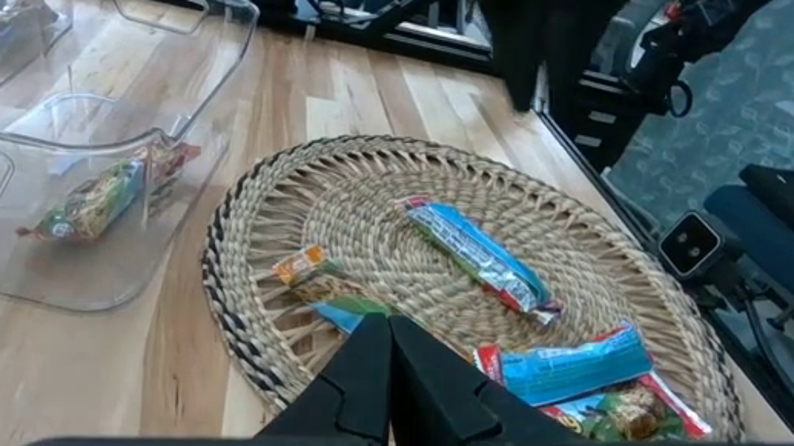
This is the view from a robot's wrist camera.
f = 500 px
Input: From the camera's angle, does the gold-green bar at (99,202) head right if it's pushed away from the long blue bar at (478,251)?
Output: no
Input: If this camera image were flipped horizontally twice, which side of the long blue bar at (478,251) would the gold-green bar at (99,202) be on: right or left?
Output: left
